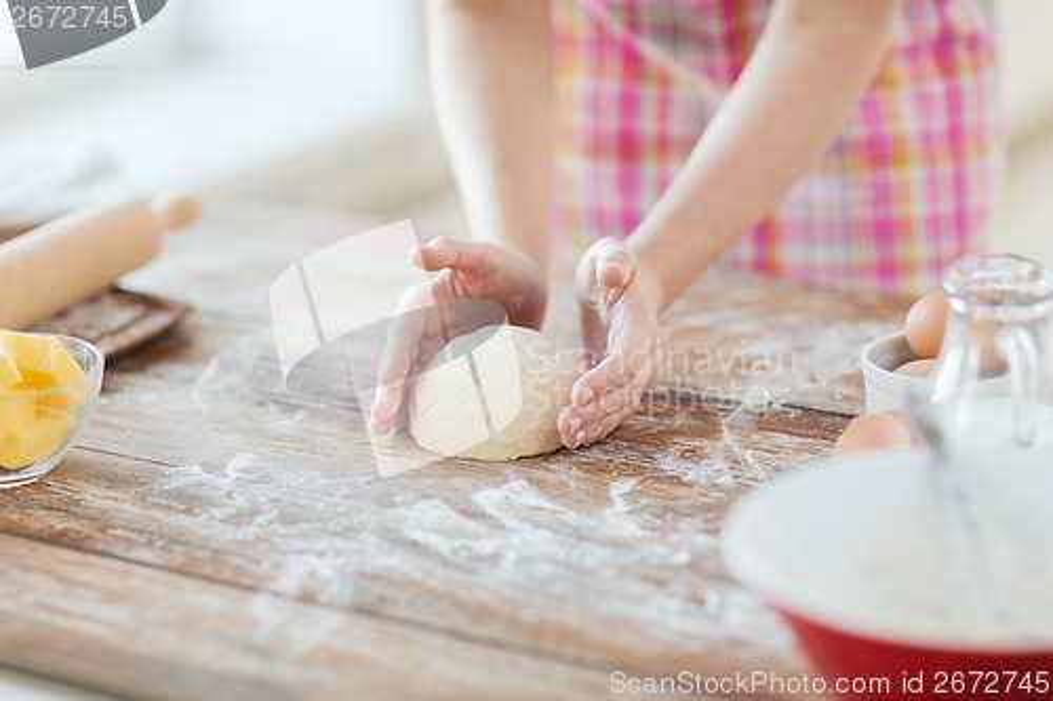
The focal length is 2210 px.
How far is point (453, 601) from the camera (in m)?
1.429
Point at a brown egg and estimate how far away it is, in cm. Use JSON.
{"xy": [875, 434], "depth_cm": 147.1}
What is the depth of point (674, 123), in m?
2.175
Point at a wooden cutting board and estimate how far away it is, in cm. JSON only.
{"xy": [116, 321], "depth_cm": 188.2}
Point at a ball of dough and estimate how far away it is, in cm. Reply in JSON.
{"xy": [493, 394], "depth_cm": 163.5}
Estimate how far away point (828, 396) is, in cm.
171.2
